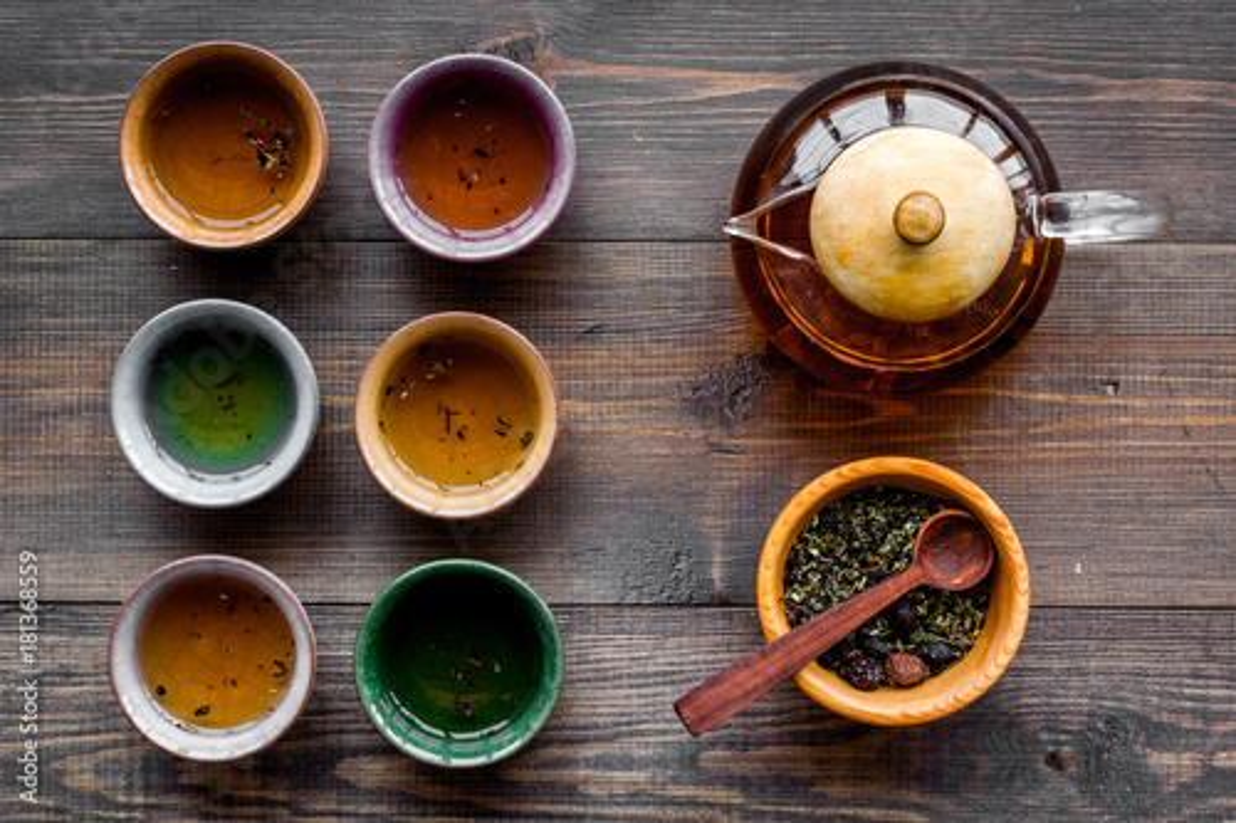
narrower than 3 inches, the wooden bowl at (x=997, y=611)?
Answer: no
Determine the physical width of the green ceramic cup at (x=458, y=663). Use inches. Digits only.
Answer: 3.3
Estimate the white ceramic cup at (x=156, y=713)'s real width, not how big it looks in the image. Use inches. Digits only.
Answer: 3.1
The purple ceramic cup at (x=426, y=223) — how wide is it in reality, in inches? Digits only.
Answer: 3.2
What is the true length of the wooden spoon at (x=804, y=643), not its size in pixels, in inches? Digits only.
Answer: 5.3
